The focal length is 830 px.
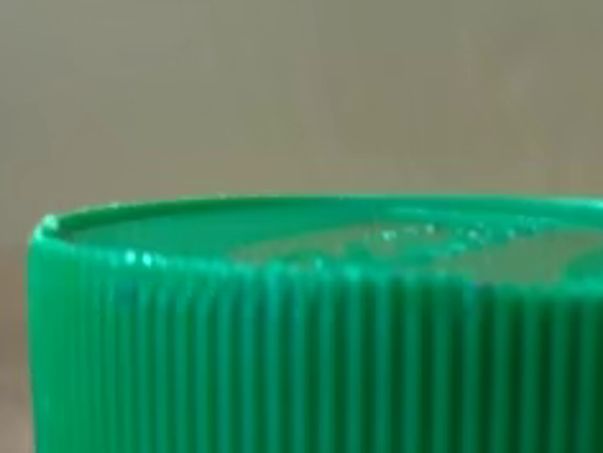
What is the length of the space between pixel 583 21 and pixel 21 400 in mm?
319

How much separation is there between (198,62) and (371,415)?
1.193 ft

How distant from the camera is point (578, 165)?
324 mm

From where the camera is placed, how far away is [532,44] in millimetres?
306

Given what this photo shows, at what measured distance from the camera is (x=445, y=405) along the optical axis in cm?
5.0

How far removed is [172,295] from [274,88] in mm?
337

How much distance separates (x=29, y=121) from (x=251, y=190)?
14.1 centimetres

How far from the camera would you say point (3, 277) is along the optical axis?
22.02 inches

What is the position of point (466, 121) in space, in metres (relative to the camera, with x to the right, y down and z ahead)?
(0.069, -0.043, 0.341)

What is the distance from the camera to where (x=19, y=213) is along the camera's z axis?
555 mm

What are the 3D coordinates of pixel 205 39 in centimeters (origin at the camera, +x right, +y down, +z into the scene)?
(-4.0, -8.3, 39.2)

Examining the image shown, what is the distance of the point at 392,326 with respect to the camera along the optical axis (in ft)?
0.167

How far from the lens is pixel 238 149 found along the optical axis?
42.2cm

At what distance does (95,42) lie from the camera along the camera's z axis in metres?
0.429

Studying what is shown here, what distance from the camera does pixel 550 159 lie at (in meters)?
0.329

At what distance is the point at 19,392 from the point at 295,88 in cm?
20.7

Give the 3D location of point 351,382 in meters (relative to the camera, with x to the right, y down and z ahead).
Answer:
(0.003, 0.010, 0.052)
